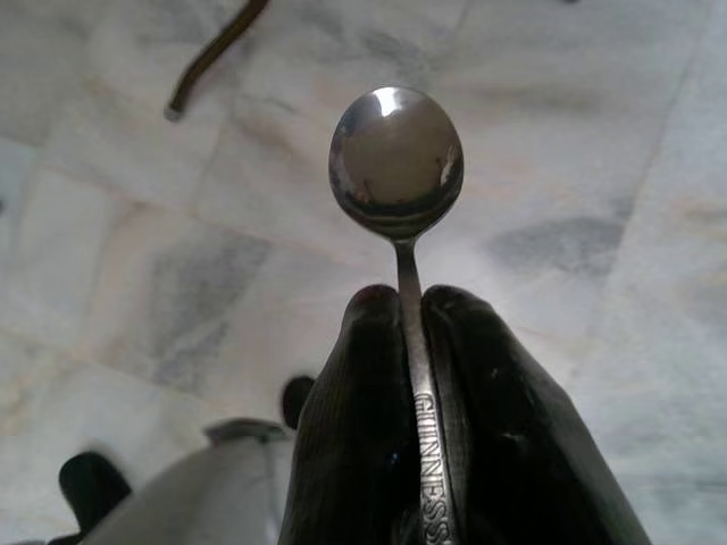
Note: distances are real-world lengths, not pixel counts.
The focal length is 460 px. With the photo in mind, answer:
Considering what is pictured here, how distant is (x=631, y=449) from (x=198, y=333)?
25.29 inches

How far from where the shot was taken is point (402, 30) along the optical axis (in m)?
0.733

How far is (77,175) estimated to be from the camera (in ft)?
2.662

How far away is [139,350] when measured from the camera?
70.6cm

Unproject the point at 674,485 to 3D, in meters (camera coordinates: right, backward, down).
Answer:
(0.432, -0.611, 0.297)

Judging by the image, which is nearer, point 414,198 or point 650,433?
point 414,198

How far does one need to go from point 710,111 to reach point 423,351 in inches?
32.29

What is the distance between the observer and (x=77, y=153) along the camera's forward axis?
825 mm

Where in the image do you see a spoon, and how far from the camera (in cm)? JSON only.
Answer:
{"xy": [397, 166], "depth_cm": 11.5}

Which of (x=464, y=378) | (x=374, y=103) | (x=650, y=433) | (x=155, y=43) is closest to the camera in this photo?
(x=464, y=378)

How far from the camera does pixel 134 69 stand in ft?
2.743

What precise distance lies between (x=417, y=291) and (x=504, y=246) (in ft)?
1.998

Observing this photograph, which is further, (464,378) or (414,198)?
(414,198)

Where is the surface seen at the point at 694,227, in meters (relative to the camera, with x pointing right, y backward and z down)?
(0.487, -0.648, -0.055)

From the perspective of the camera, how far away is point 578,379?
0.638 metres

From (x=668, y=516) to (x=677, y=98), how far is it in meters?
0.595

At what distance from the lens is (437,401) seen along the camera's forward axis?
7.0 cm

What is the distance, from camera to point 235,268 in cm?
70.4
